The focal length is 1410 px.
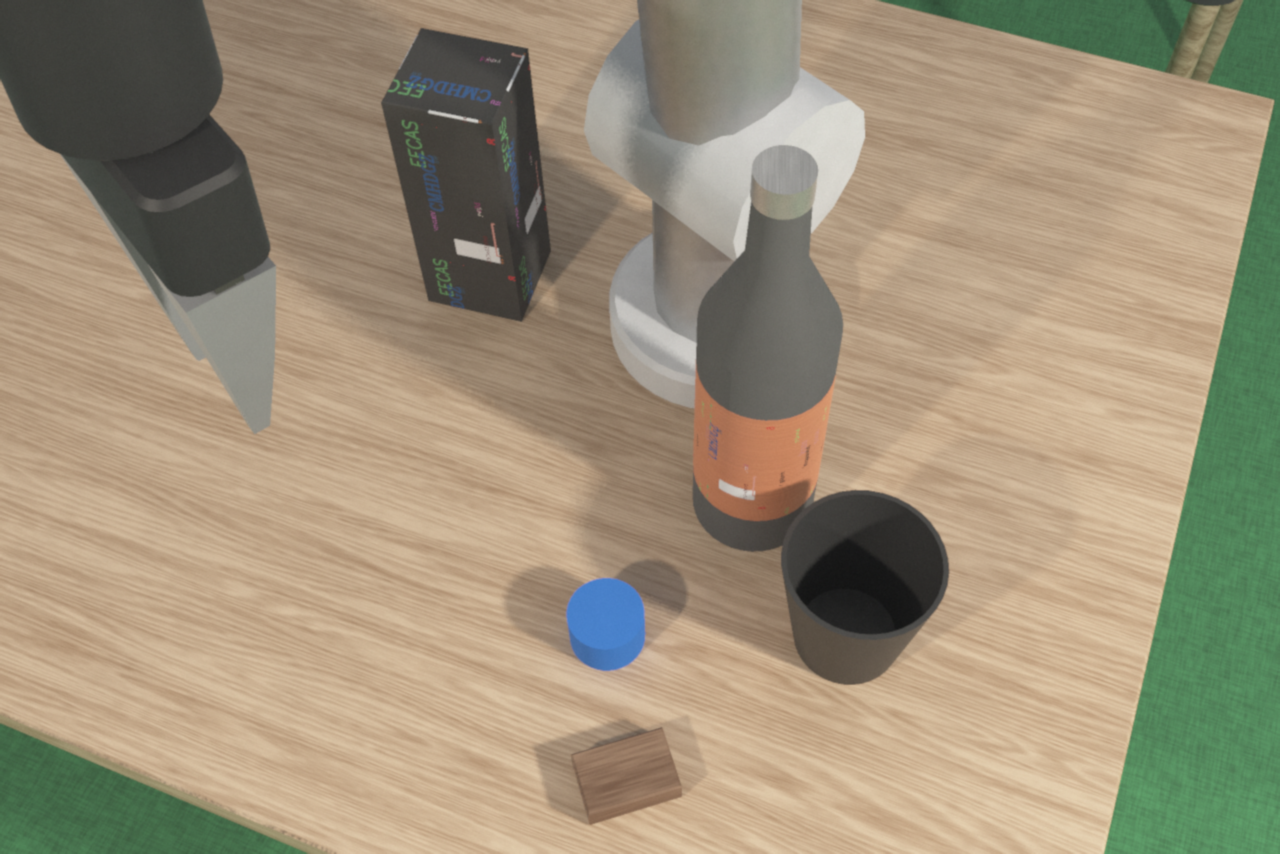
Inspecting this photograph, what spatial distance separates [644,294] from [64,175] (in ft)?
1.498

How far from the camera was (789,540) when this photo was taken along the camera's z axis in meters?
0.766

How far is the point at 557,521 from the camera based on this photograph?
88.3 cm

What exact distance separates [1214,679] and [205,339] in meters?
1.310

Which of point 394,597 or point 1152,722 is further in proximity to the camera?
point 1152,722

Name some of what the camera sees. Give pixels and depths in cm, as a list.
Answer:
- cylinder (606, 624): 81.1 cm
- bottle (765, 366): 70.7 cm

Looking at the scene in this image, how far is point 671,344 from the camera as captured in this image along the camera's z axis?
912mm

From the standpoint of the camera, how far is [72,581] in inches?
34.15

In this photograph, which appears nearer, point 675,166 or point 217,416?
point 675,166

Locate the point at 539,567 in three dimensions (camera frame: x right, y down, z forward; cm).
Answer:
(-6.2, 8.6, 86.6)

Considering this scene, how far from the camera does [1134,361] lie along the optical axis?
3.084 ft

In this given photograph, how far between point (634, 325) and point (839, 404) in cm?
14.4

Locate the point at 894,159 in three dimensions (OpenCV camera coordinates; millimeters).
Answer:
(188, -198, 1041)

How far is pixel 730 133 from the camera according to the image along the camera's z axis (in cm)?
74.4

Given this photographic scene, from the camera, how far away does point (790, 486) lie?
809 mm

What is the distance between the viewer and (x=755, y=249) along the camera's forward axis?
668mm

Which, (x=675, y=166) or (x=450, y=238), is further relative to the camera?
(x=450, y=238)

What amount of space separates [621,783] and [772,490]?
0.184 meters
